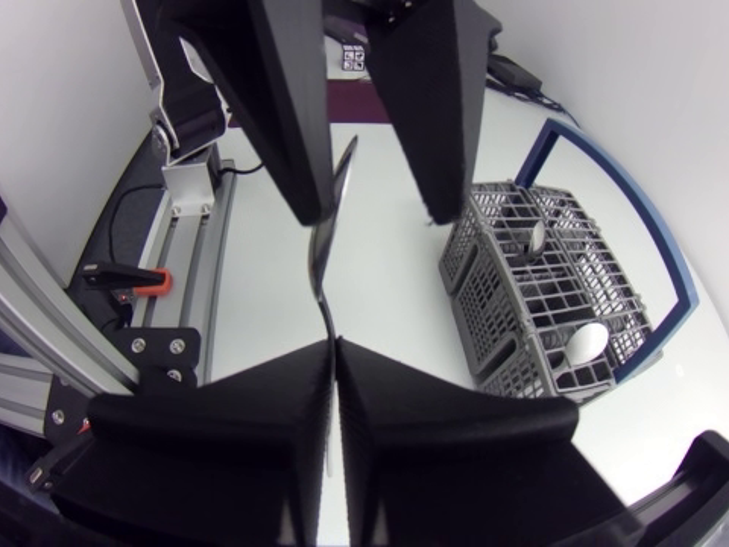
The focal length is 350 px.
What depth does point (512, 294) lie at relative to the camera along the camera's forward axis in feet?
0.806

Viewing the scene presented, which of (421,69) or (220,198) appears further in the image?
(220,198)

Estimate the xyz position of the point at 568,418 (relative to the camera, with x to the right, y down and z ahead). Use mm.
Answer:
(28, 20, 39)

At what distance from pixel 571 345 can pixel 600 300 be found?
7.6 cm

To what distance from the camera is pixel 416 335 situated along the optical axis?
13.86 inches

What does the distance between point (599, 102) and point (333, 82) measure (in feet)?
2.406

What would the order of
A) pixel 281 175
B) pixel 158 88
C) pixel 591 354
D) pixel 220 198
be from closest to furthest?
pixel 281 175
pixel 591 354
pixel 158 88
pixel 220 198

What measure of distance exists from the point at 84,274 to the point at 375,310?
1.022 ft

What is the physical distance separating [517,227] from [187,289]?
1.073 ft

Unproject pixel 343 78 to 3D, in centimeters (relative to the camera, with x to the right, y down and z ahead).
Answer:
(-4.6, -50.1, 78.7)

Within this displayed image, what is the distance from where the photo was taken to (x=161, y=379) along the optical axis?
0.210 m

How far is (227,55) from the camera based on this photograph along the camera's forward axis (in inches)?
2.55

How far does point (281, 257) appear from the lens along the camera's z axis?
1.302ft

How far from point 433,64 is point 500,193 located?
25.6 cm

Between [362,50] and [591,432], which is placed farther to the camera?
[362,50]

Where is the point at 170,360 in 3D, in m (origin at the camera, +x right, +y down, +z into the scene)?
(-0.162, 0.076, 0.254)

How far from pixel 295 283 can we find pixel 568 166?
628 millimetres

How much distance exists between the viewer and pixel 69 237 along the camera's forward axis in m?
1.167

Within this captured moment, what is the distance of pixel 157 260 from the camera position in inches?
12.94

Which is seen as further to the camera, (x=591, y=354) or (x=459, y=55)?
(x=591, y=354)

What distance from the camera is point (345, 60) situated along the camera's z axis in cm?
79.6

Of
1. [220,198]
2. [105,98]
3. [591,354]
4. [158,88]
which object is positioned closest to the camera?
[591,354]

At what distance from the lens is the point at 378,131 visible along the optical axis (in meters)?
0.611
